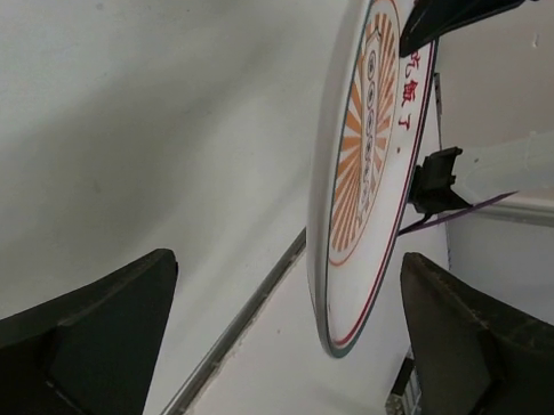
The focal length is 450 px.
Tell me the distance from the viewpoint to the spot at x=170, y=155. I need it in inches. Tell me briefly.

The spot at x=170, y=155 has a depth from the camera of 14.5 in.

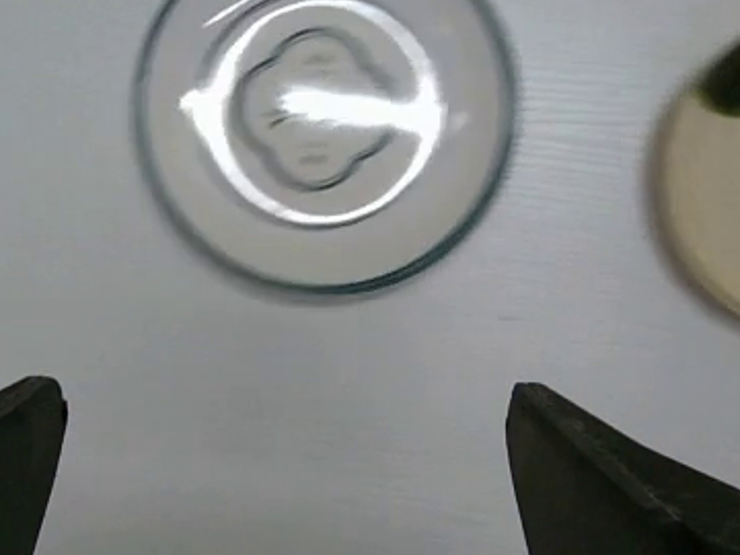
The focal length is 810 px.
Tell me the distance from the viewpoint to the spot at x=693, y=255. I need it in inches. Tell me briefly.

The spot at x=693, y=255 has a depth from the camera of 16.2 in.

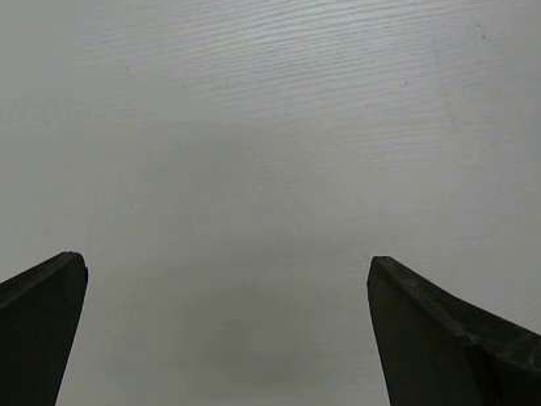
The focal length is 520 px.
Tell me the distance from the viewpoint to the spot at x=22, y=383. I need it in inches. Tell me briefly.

The spot at x=22, y=383 has a depth from the camera of 4.2 in.

